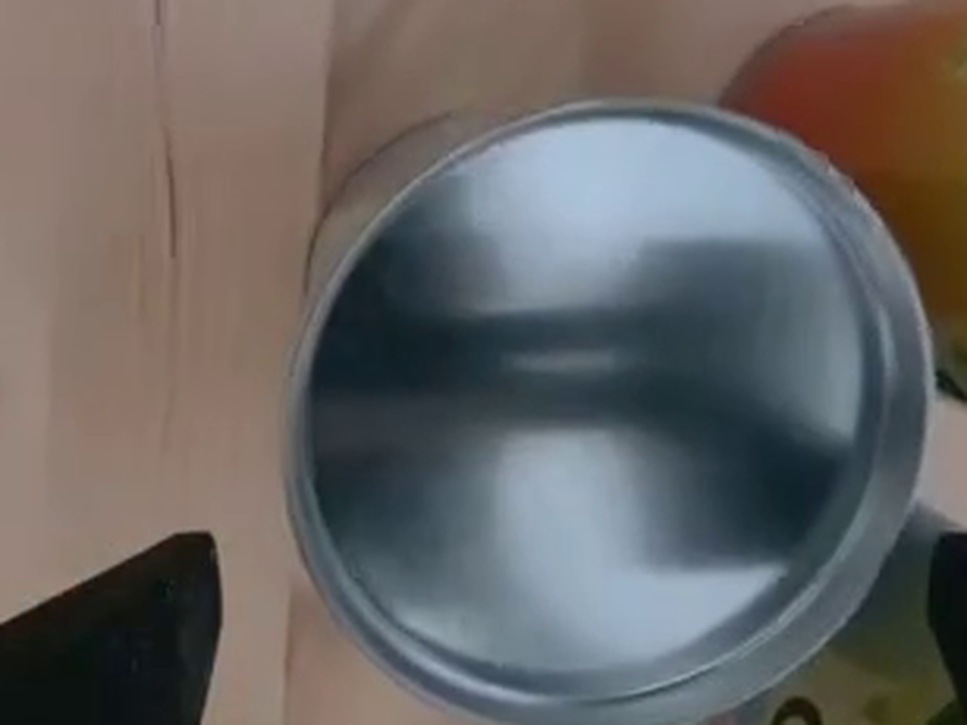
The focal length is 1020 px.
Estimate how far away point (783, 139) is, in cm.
9.8
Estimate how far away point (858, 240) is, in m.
0.10
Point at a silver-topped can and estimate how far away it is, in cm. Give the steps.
Pixel: (594, 412)
Edge pixels: (294, 403), (925, 435)
Span in the image = sqrt((925 - 294)**2 + (435 - 403)**2) = 632 px
Actual span ~ 6.6 cm
Distance from the camera = focal length * actual span / span in the image = 1020 * 6.6 / 632 = 10.7 cm
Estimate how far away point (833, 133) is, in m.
0.15
